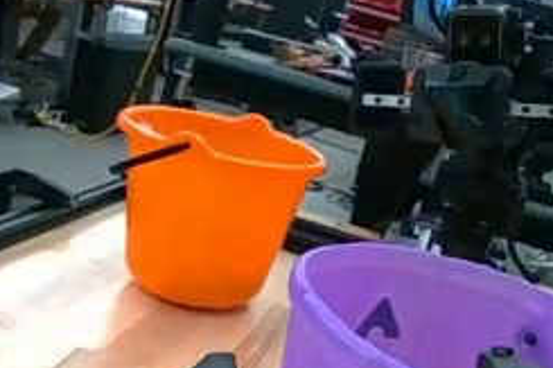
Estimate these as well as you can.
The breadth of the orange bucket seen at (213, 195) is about 13.0 centimetres.
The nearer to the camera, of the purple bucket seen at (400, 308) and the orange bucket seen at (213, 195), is the purple bucket.
